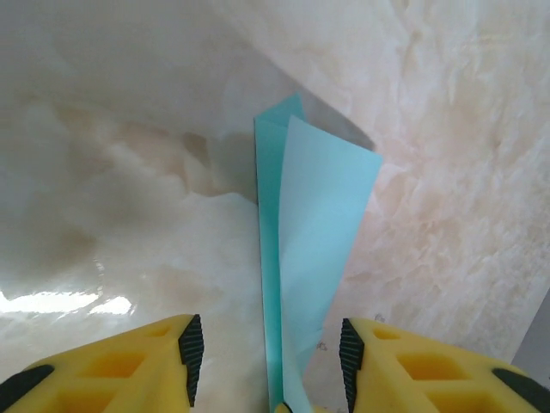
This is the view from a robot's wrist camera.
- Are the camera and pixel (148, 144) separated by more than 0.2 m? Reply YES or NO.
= NO
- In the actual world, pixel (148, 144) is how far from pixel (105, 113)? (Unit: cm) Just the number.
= 1.5
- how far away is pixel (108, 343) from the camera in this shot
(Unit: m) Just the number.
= 0.073
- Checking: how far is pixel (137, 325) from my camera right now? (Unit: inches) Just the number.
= 4.9
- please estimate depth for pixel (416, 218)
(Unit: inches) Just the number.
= 8.4
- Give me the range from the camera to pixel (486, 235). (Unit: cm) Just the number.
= 29.1
